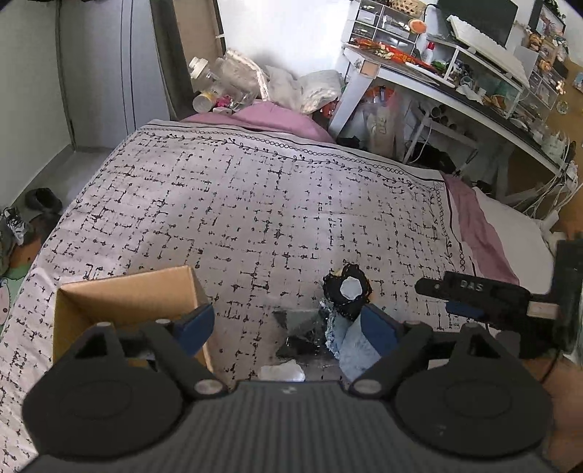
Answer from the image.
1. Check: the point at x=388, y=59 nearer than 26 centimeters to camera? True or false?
False.
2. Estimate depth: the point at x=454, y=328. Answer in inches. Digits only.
13.7
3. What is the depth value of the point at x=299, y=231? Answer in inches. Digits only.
16.8
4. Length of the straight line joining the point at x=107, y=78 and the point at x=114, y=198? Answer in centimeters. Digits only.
105.1
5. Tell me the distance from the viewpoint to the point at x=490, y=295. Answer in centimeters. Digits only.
18.8
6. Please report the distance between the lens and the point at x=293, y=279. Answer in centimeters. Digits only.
36.2
